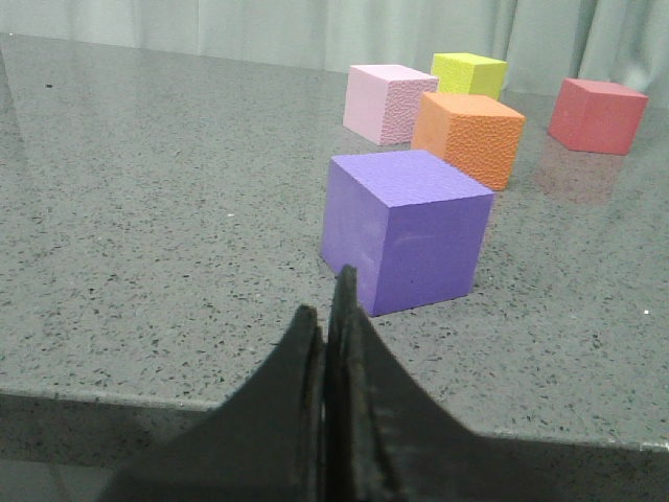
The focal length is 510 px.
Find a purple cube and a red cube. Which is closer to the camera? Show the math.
Purple cube: pixel (405, 220), depth ≈ 22.3 cm
Red cube: pixel (598, 114), depth ≈ 50.4 cm
Depths: 22.3 < 50.4
Closer to the camera: purple cube
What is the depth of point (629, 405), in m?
0.21
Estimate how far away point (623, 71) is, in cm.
75.9
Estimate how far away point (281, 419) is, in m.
0.07
